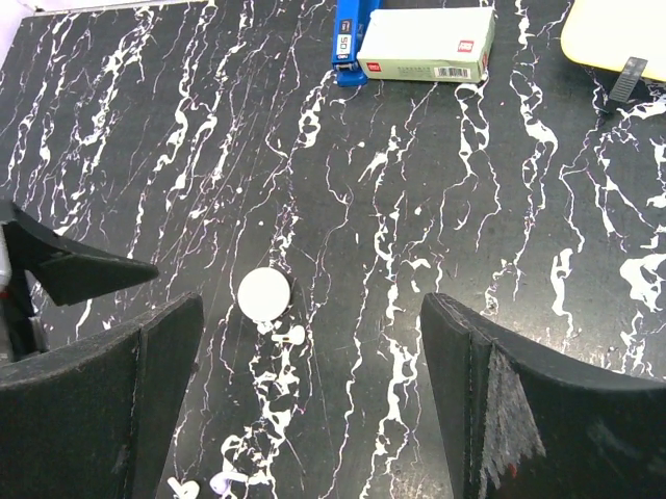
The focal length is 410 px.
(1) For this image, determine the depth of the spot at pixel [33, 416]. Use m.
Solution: Approximately 0.062 meters.
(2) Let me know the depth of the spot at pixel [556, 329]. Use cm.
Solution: Somewhere near 30.4 centimeters.
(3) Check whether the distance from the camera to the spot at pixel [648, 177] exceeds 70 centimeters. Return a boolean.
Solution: false
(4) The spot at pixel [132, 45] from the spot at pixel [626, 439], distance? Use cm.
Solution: My estimate is 66.4 centimeters.
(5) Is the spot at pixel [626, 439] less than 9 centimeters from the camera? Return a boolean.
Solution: true
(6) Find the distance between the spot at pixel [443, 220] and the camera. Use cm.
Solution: Somewhere near 35.2 centimeters.
